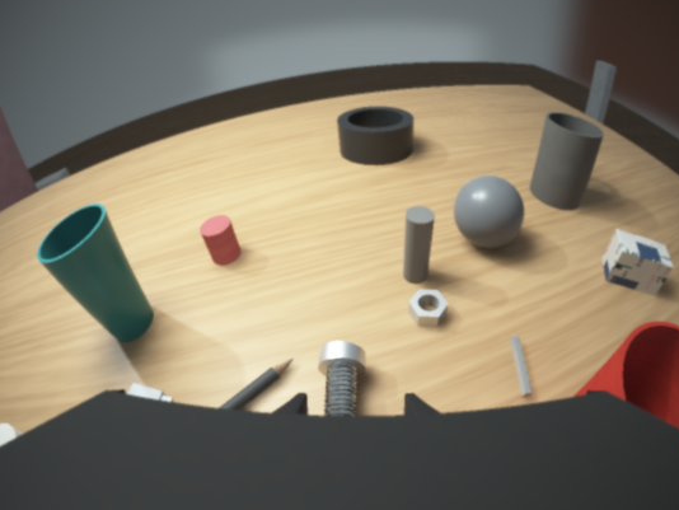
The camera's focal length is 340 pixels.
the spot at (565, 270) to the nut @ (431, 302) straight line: 5.6 inches.
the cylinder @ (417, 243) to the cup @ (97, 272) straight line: 9.4 inches.
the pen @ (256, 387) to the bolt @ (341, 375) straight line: 2.4 inches.
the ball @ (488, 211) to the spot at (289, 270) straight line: 7.1 inches.
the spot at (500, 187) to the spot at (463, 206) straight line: 1.4 inches.
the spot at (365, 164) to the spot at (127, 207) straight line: 13.6 inches.
